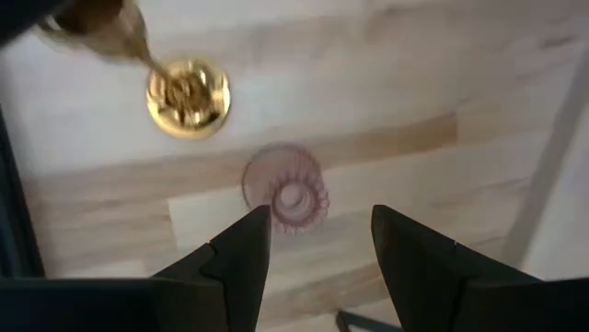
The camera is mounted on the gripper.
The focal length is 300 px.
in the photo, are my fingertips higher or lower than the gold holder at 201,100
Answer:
lower
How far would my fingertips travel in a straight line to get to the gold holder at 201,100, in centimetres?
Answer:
16.8
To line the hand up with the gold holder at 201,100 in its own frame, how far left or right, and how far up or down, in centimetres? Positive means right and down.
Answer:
(-8.6, -2.6)
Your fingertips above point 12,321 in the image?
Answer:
yes
